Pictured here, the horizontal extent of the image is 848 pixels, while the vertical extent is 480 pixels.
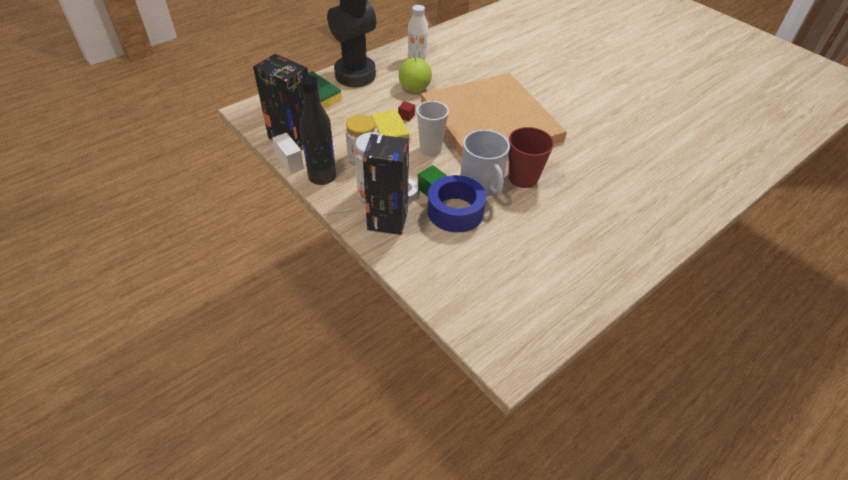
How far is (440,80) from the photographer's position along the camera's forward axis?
146.4 centimetres

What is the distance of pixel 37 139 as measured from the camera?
95.39 inches

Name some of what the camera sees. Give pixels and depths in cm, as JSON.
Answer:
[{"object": "cup", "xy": [525, 164], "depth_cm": 114.4}]

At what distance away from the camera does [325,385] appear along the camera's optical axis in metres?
1.710

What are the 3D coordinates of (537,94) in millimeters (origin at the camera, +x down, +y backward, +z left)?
(-366, -1436, -286)

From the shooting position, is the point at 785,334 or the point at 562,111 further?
the point at 785,334

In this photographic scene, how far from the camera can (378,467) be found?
5.098 ft

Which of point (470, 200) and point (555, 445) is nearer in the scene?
point (470, 200)

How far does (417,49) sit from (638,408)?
120.8cm

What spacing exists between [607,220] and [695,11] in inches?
40.27

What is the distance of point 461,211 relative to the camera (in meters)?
1.083

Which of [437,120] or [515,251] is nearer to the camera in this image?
[515,251]

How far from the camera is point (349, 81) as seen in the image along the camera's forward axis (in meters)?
1.414

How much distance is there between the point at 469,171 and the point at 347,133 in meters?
0.266

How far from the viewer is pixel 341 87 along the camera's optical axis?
1.428m

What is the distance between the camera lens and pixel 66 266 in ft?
6.487

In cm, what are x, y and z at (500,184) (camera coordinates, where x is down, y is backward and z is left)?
(-10.8, -111.5, -14.9)

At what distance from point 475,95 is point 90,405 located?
139.0 cm
